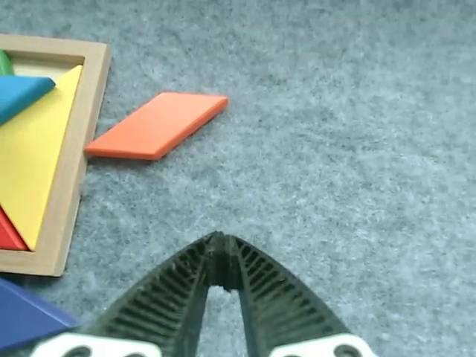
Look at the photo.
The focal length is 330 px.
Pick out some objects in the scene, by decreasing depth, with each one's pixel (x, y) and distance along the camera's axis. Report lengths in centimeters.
- wooden puzzle tray: [32, 56]; 17.9 cm
- green puzzle block: [6, 68]; 17.3 cm
- orange parallelogram block: [157, 127]; 16.7 cm
- yellow triangle block: [31, 142]; 16.2 cm
- blue triangle block: [17, 93]; 16.0 cm
- red triangle block: [10, 239]; 14.8 cm
- blue triangle block: [24, 317]; 14.0 cm

